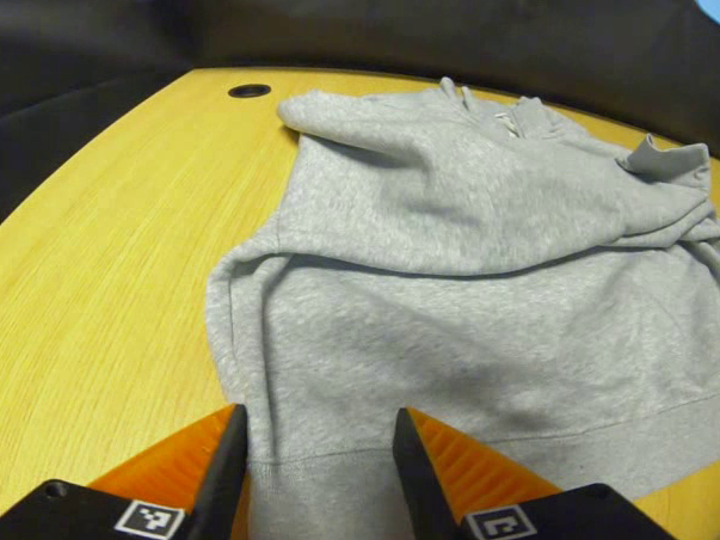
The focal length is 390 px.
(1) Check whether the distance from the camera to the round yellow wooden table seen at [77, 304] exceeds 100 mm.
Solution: Yes
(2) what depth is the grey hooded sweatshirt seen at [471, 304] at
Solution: 188 mm
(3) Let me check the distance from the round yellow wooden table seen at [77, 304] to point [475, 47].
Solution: 570 mm
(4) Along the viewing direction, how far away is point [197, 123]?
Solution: 340 mm
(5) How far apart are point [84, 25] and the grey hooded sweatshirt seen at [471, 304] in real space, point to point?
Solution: 621 mm
